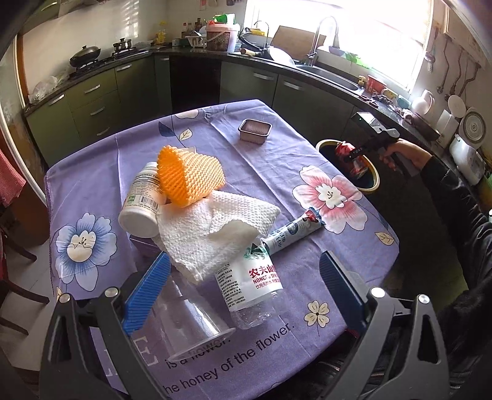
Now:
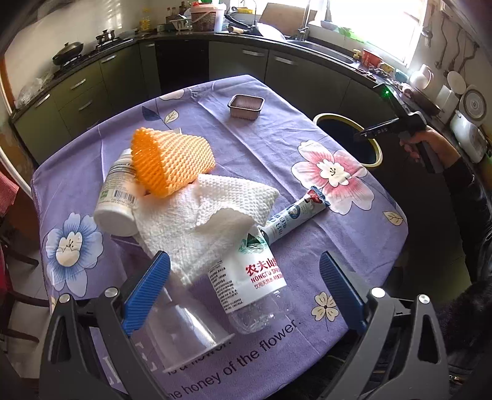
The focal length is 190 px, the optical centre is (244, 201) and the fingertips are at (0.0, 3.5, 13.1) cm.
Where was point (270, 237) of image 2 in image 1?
[271, 248]
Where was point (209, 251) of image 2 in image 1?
[220, 254]
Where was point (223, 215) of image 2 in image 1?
[233, 225]
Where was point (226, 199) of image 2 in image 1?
[235, 213]
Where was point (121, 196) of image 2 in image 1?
[147, 202]
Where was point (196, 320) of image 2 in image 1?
[202, 313]
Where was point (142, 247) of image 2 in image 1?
[160, 248]
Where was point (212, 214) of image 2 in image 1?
[224, 224]
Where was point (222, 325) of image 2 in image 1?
[224, 320]
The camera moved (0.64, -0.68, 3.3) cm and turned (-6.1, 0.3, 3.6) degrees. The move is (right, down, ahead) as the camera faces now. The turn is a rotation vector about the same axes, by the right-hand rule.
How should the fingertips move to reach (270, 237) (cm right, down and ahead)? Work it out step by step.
In image 1: (271, 248)
Lens distortion: too large to triangulate
Depth by eye ≈ 20.3 cm
Right of the camera = (x - centre x) · depth / focal length = (270 - 244) · 20.3 / 190 = 2.8 cm
Down from the camera = (y - centre y) · depth / focal length = (237 - 201) · 20.3 / 190 = 3.8 cm
From the fingertips = (right, down, depth) - fingertips = (2.8, 3.8, 20.3) - (0.0, 3.5, 13.1) = (2.8, 0.3, 7.2) cm
Would the fingertips close on that exact spot? no
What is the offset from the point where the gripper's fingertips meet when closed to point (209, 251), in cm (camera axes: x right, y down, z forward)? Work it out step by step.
In image 1: (220, 254)
Lens distortion: small
With the camera's turn undone = (220, 254) rotated by (6.1, -0.3, -3.6) degrees = (222, 234)
Parallax in y = 234 - 251 = -17 px
Pixels from centre = 234 - 201 = 33 px
Depth = (focal length · move down - pixels from centre · move ahead) / parallax = (190 · (-0.68) - 33 · 3.3) / (-17) = (-129.2 - 108.9) / (-17) = -238.1 / (-17) = 14.0 cm
Right of the camera ≈ -2.7 cm
Down from the camera ≈ 3.8 cm
From the fingertips = (right, down, depth) - fingertips = (-2.7, 3.8, 14.0) - (0.0, 3.5, 13.1) = (-2.7, 0.3, 0.9) cm
Would the fingertips close on that exact spot? maybe
